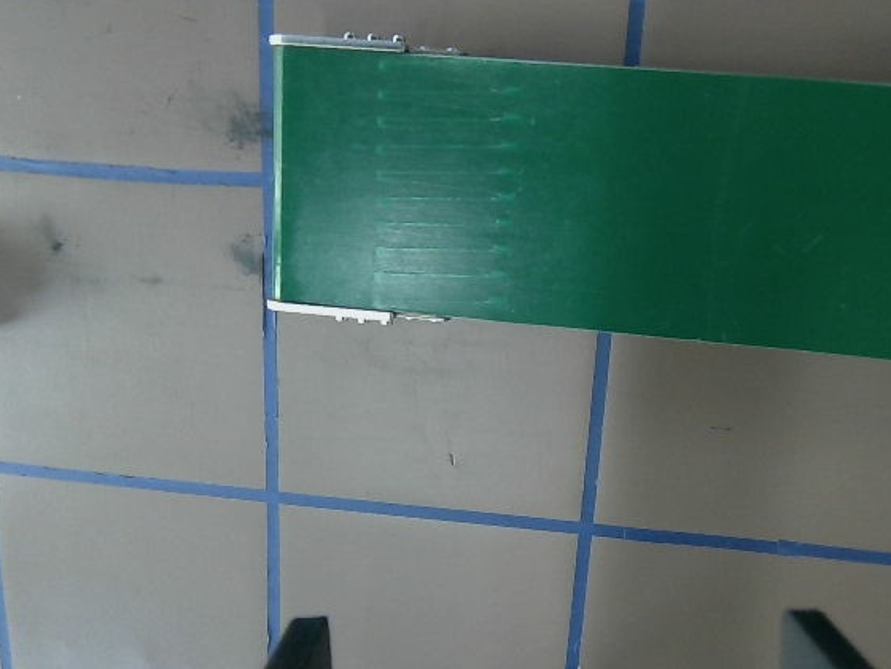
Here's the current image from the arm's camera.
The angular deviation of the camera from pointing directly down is 15°.
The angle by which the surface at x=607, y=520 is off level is 0°.
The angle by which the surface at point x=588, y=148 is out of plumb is 89°.
